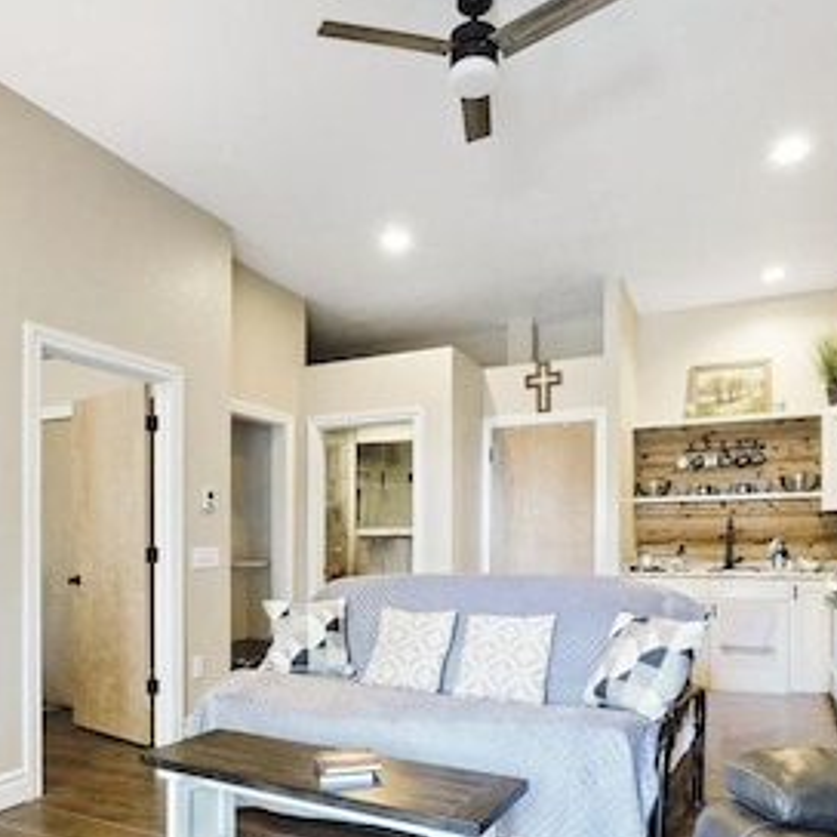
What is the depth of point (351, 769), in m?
2.193
